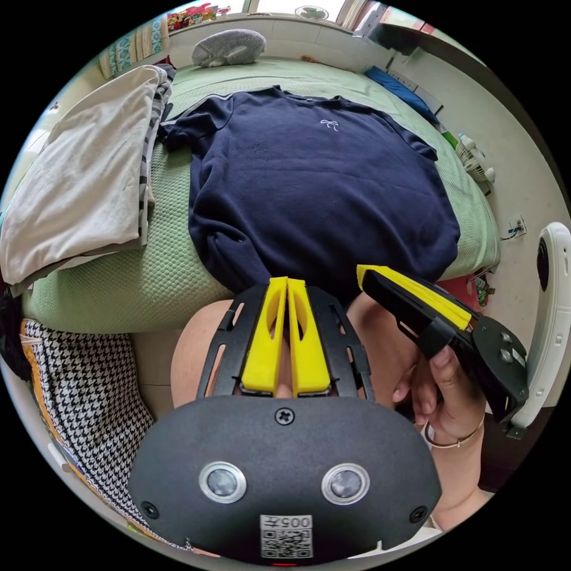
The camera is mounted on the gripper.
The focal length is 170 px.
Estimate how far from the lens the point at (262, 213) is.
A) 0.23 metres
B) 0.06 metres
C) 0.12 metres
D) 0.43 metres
A) 0.23 metres
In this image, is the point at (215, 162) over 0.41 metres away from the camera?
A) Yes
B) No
B) No
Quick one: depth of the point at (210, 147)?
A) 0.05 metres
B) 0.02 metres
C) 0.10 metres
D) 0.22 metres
D) 0.22 metres
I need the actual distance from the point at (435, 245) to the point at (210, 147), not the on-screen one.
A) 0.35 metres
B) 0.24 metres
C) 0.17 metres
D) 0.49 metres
D) 0.49 metres
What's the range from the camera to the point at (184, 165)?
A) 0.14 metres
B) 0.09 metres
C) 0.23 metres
C) 0.23 metres
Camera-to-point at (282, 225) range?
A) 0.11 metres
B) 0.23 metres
B) 0.23 metres
